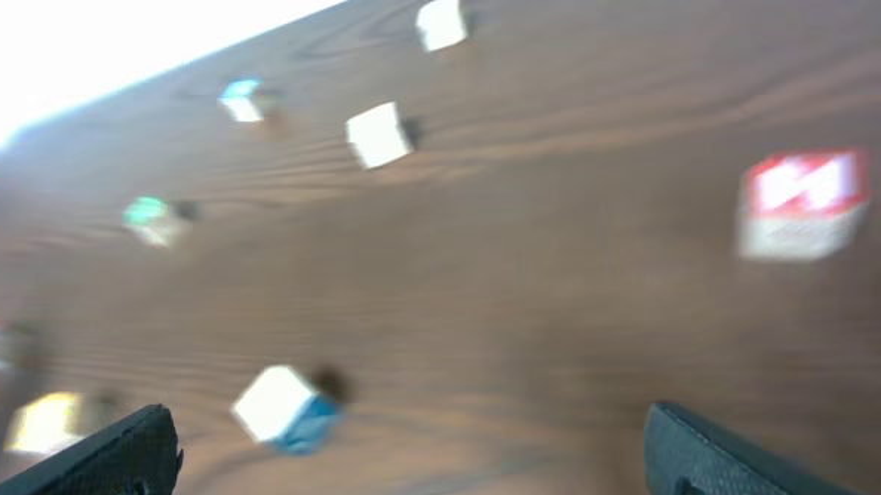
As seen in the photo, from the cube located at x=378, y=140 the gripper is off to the right.
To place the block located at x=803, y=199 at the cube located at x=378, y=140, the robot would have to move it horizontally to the left in the image.
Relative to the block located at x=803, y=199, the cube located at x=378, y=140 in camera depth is farther.
